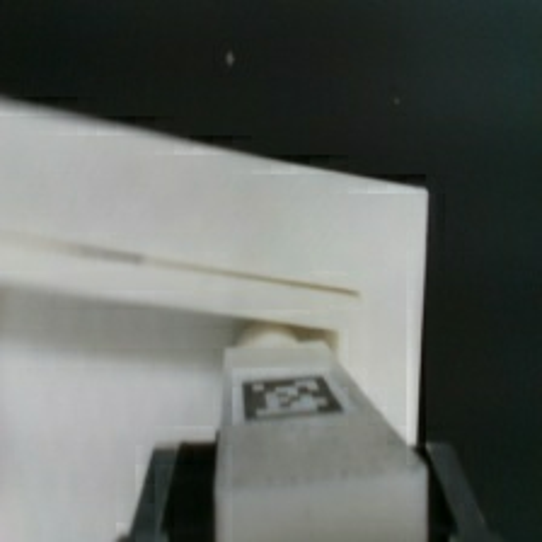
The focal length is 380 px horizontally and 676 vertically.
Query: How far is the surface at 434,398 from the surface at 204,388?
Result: 9.0 cm
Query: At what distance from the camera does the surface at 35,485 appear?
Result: 14.2 cm
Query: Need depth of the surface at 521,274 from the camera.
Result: 15.3 cm
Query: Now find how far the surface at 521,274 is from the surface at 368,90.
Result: 7.4 cm
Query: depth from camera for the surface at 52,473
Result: 14.2 cm
